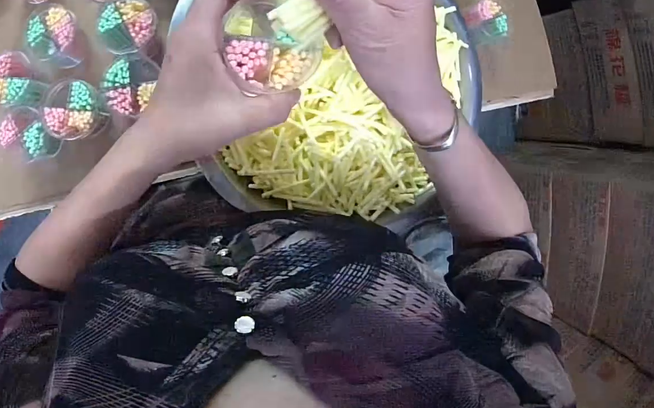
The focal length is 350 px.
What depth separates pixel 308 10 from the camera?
155mm

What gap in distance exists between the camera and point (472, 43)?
0.359m

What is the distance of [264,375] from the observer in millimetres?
182

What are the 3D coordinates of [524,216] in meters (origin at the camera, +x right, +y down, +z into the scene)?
(0.189, 0.015, 0.293)

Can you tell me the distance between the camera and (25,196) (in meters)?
0.297

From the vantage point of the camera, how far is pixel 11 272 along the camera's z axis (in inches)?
8.58

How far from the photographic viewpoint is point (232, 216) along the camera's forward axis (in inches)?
11.15

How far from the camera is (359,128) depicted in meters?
0.318

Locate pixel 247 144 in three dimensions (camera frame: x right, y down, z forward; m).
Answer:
(-0.074, -0.056, 0.316)

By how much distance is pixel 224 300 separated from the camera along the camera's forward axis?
7.46 inches

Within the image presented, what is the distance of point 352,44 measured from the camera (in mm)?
159
